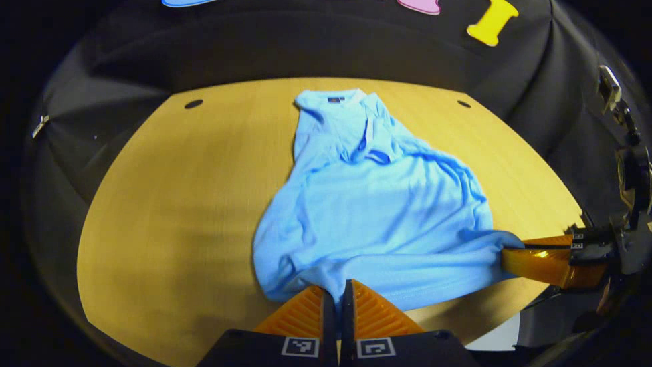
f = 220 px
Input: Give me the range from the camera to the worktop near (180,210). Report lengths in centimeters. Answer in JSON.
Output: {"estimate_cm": 23.5}
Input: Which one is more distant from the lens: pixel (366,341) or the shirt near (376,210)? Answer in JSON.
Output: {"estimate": "shirt near (376,210)"}
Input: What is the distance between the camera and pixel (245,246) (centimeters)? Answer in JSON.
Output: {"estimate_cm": 21.0}
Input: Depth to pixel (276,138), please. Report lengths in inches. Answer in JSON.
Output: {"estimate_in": 13.6}
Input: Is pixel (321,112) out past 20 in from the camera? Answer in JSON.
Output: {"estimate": false}
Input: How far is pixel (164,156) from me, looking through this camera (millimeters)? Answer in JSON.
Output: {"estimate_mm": 312}
